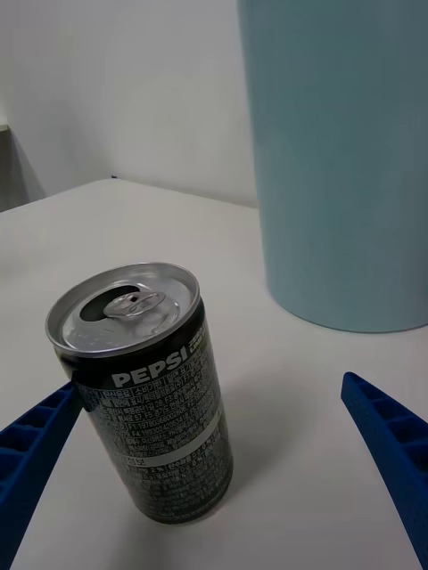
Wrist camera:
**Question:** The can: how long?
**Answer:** 11.4 cm

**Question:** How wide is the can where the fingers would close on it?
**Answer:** 4.8 cm

